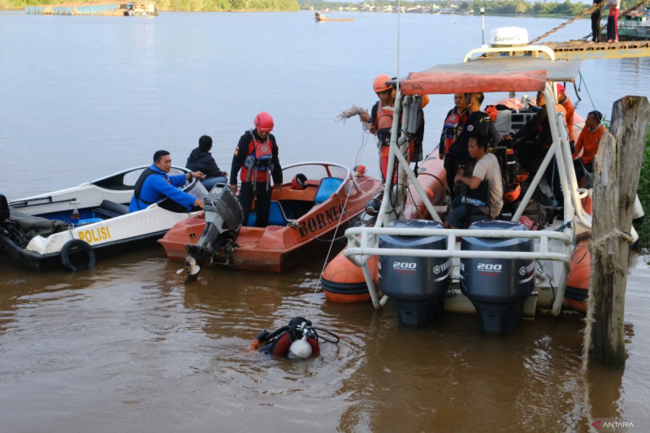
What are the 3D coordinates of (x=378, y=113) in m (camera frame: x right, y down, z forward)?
(0.62, -1.20, 9.13)

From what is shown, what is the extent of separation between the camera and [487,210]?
7219mm

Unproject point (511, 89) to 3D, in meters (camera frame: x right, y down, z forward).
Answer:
(1.50, -1.03, 6.31)

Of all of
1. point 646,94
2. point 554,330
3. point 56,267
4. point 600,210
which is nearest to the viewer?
point 600,210

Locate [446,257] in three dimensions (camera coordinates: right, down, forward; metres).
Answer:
(0.94, 0.32, 6.05)

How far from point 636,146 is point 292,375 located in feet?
10.1

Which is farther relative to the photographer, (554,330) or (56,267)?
(56,267)

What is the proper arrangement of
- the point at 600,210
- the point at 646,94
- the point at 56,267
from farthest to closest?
the point at 646,94 → the point at 56,267 → the point at 600,210

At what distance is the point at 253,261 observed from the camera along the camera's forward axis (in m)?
8.55

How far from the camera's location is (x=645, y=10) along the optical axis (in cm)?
4097

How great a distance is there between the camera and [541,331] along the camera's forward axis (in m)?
6.81

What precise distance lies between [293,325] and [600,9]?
15.3m

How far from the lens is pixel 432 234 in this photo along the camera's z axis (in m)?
6.08

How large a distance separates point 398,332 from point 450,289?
604mm

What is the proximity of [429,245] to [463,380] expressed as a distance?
109 centimetres

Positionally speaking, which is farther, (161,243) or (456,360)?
(161,243)

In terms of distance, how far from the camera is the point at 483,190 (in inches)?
283

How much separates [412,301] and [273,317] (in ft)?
5.05

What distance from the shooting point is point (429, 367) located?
6.18 metres

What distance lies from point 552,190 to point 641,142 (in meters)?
2.50

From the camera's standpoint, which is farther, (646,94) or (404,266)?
(646,94)

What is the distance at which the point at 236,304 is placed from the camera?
304 inches

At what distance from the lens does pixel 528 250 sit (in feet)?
20.4
